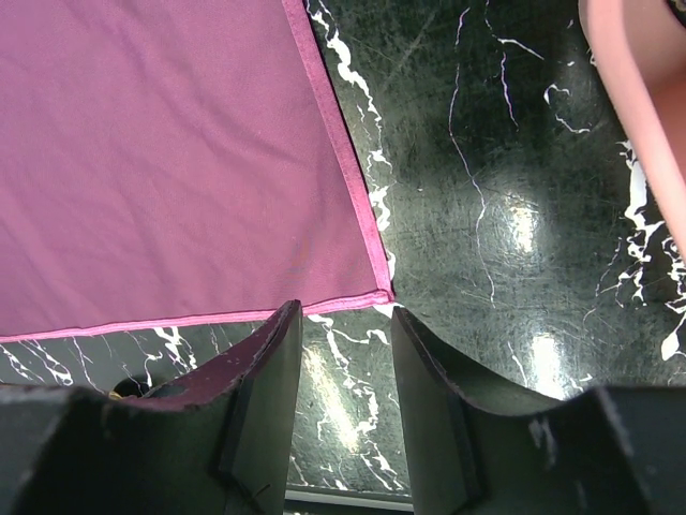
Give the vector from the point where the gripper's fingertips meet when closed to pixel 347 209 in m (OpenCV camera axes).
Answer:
(0.002, -0.045, 0.055)

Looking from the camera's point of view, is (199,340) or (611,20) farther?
(199,340)

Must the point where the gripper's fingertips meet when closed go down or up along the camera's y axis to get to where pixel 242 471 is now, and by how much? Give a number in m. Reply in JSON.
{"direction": "down", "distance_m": 0.017}

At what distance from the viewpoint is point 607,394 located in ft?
0.112

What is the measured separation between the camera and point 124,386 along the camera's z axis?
354mm

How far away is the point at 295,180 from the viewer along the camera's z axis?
204 mm

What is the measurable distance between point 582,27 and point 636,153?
4.8 cm

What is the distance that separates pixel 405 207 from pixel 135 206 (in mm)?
158

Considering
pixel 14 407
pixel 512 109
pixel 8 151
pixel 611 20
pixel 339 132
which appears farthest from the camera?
pixel 8 151

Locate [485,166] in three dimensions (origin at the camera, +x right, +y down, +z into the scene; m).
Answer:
(0.058, -0.040, 0.175)

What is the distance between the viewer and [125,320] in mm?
303

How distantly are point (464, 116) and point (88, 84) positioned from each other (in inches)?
7.30

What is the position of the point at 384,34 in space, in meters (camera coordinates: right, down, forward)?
(0.014, -0.087, 0.161)

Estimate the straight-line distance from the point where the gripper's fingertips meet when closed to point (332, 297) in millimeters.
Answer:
87

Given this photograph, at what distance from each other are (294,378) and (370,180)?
0.098m

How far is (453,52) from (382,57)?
28mm

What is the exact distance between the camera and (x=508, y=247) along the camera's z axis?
0.191 m

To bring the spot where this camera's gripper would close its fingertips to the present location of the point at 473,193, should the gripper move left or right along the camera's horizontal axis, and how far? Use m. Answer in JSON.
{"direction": "right", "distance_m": 0.057}

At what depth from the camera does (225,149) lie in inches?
8.14

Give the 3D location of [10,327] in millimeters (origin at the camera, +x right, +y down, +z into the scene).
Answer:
(-291, 57, 358)

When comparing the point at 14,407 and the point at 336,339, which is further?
the point at 336,339

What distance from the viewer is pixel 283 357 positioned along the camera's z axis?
0.379ft

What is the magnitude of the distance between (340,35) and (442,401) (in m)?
0.148

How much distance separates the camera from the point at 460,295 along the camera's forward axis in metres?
0.211

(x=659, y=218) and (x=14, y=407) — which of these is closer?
(x=14, y=407)

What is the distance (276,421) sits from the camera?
0.104 m

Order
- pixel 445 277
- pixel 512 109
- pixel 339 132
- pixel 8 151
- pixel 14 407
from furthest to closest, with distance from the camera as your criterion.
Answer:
pixel 8 151 > pixel 445 277 > pixel 339 132 > pixel 512 109 > pixel 14 407
